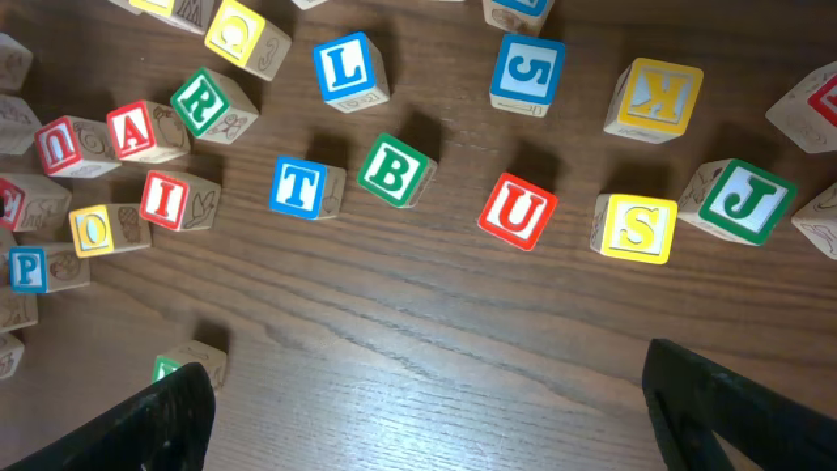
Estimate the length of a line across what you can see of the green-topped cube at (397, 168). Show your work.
Actual size ~ 2.9 cm
Opposite edges: (381, 197), (410, 148)
Apparent size = sqrt((410 - 381)**2 + (197 - 148)**2) = 57 px
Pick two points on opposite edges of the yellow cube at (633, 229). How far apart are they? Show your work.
Actual size ~ 3.0 cm
Opposite edges: (629, 260), (638, 196)
Apparent size = sqrt((638 - 629)**2 + (260 - 196)**2) = 65 px
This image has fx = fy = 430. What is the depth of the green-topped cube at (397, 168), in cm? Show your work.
Depth = focal length * actual size / apparent size = 430 * 2.9 / 57 = 21.9 cm
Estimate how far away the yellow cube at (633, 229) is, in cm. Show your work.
Depth = focal length * actual size / apparent size = 430 * 3.0 / 65 = 19.8 cm
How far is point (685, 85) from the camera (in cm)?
18.8
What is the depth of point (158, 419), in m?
0.077
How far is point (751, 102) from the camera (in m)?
0.209
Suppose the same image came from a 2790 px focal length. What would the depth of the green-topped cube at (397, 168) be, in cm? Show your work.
Depth = focal length * actual size / apparent size = 2790 * 2.9 / 57 = 141.9 cm
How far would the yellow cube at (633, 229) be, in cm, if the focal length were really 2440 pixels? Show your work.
Depth = focal length * actual size / apparent size = 2440 * 3.0 / 65 = 112.6 cm
